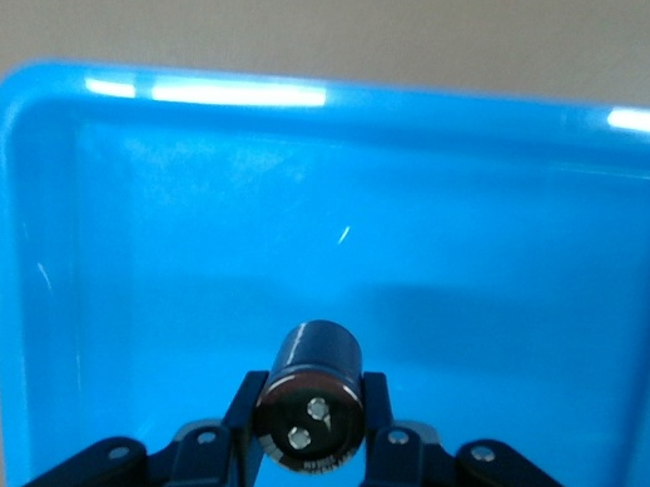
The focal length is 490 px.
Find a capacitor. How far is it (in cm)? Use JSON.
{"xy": [316, 368], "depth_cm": 13.3}
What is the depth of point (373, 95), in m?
0.188
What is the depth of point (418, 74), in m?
0.208
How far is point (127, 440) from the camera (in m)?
0.114
